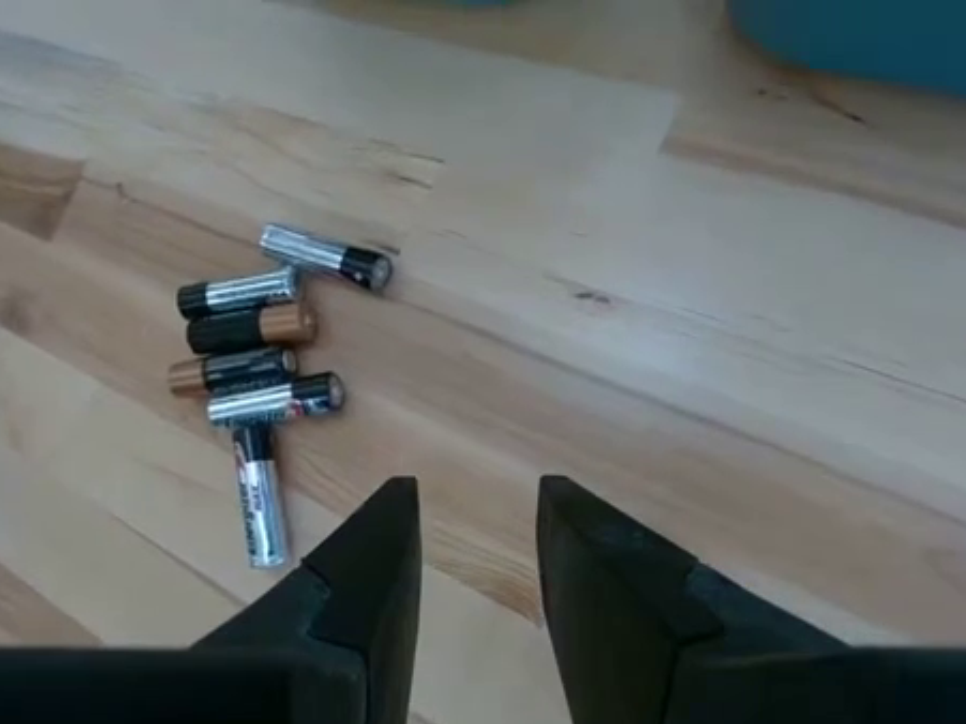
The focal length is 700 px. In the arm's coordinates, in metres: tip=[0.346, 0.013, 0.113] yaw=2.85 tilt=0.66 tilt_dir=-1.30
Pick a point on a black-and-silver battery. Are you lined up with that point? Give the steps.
Black-and-silver battery: at (296, 247)
Where the gripper would land if lowered vertically: (587, 520)
Offset right in the picture: about -0.096 m
Offset up in the picture: about 0.097 m
Picture right, in the arm's axes = (cos(yaw), sin(yaw)) = (cos(2.85), sin(2.85)) = (-0.958, 0.287)
Picture up, in the arm's axes = (-sin(yaw), cos(yaw)) = (-0.287, -0.958)
Move = offset right * picture right + offset up * picture up = -0.096 * (-0.958, 0.287) + 0.097 * (-0.287, -0.958) = (0.064, -0.120) m
Goal = tip + move = (0.346, 0.013) + (0.064, -0.120) = (0.410, -0.107) m
Distance to move = sqrt(0.064^2 + (-0.120)^2) = 0.136 m
Lined up (within 0.02 m)? 0.136 >= 0.02, so no
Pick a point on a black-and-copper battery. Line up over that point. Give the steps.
Black-and-copper battery: at (281, 324)
Where the gripper would land if lowered vertically: (587, 520)
Offset right in the picture: about -0.101 m
Offset up in the picture: about 0.069 m
Picture right, in the arm's axes = (cos(yaw), sin(yaw)) = (cos(2.85), sin(2.85)) = (-0.958, 0.287)
Picture up, in the arm's axes = (-sin(yaw), cos(yaw)) = (-0.287, -0.958)
Move = offset right * picture right + offset up * picture up = -0.101 * (-0.958, 0.287) + 0.069 * (-0.287, -0.958) = (0.077, -0.095) m
Goal = tip + move = (0.346, 0.013) + (0.077, -0.095) = (0.423, -0.082) m
Distance to move = sqrt(0.077^2 + (-0.095)^2) = 0.122 m
Lined up before moving (within 0.02 m)? 0.122 >= 0.02, so no
